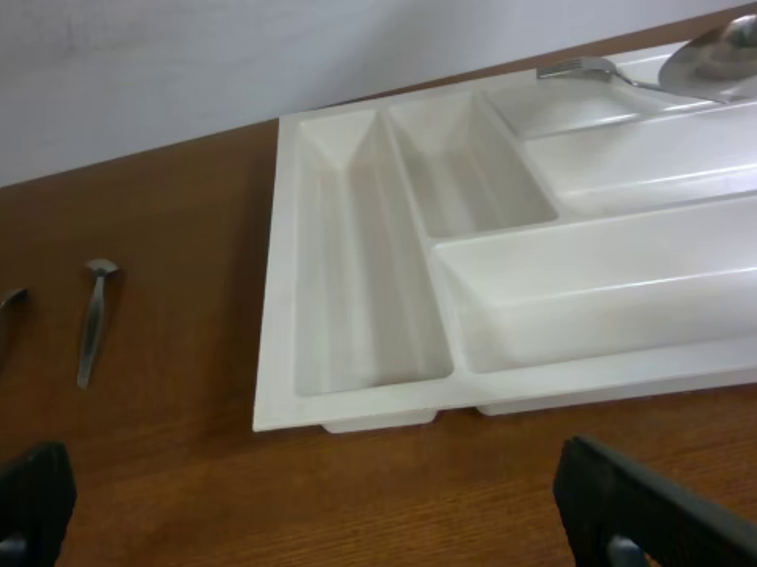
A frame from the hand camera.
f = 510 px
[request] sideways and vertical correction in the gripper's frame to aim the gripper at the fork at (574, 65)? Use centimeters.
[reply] 21.2 to the right / 5.0 up
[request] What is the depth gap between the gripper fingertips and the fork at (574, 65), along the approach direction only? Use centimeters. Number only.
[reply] 39.0
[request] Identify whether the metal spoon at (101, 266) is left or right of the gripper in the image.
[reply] left
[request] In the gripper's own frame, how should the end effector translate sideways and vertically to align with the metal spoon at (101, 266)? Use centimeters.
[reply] 17.5 to the left / 9.6 down
